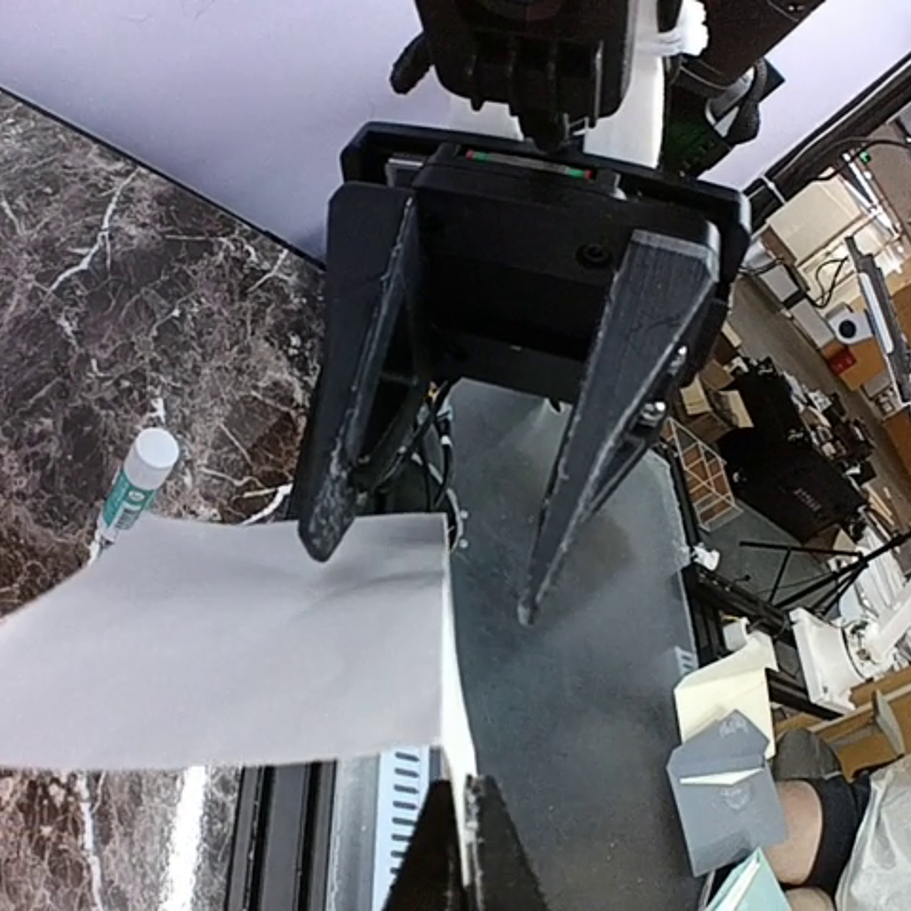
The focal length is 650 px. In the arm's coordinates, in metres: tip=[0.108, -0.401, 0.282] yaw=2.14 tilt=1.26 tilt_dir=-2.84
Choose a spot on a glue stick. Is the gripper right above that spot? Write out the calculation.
Glue stick: at (150, 460)
Going straight down, the gripper lands at: (115, 862)
Error right in the picture: about -0.046 m (measured in the arm's xy plane; from this camera angle, the point appears right of the landing spot)
Error up in the picture: about 0.174 m
Picture right, in the arm's axes = (cos(yaw), sin(yaw)) = (cos(2.14), sin(2.14)) = (-0.539, 0.842)
Picture up, in the arm's axes = (-sin(yaw), cos(yaw)) = (-0.842, -0.539)
Move = error right * picture right + error up * picture up = -0.046 * (-0.539, 0.842) + 0.174 * (-0.842, -0.539) = (-0.122, -0.133) m
Target = tip + move = (0.108, -0.401) + (-0.122, -0.133) = (-0.014, -0.534) m
Distance to move = sqrt((-0.122)^2 + (-0.133)^2) = 0.180 m
Lined up (within 0.02 m)? 0.180 >= 0.02, so no
